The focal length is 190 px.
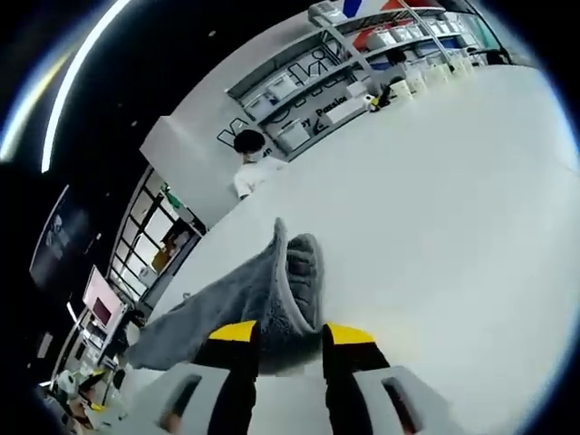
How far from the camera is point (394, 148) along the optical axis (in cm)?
26.3

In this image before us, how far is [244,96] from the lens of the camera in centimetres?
233.4

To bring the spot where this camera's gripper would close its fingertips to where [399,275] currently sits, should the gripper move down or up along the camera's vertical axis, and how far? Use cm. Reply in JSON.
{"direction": "up", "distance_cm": 2.5}

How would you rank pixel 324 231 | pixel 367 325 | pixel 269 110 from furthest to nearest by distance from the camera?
1. pixel 269 110
2. pixel 324 231
3. pixel 367 325

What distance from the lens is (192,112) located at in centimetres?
250.9

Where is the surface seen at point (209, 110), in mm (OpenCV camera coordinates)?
(-1428, -2083, 2566)

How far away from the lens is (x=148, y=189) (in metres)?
3.353

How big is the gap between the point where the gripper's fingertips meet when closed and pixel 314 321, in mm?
11

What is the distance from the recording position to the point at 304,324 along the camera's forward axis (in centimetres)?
11.8

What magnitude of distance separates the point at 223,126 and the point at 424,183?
11.087 feet

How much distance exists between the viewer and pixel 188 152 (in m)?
2.752

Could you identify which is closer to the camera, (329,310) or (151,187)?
(329,310)

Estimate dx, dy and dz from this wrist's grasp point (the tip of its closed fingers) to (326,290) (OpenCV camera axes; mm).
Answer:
(16, -7, 19)

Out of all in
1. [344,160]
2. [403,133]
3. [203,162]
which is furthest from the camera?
[203,162]

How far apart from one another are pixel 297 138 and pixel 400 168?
220.5cm

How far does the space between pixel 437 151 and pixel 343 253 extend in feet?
0.589

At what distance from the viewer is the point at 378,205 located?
18.8cm

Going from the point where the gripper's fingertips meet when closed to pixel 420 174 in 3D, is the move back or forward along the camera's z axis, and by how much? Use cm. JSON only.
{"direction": "forward", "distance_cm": 4.1}

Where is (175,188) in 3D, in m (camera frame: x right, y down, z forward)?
(-2.104, -0.769, 2.885)

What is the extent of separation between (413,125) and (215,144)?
3249 mm

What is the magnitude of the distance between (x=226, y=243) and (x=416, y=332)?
0.544 metres

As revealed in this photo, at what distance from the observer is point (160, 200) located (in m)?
3.519

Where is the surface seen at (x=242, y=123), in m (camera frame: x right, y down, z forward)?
(-0.855, -1.825, 2.788)

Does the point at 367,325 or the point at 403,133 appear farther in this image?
the point at 403,133

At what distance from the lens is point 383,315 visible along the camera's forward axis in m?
0.099

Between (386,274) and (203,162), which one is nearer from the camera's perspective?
(386,274)

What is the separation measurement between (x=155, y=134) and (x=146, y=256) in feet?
10.347
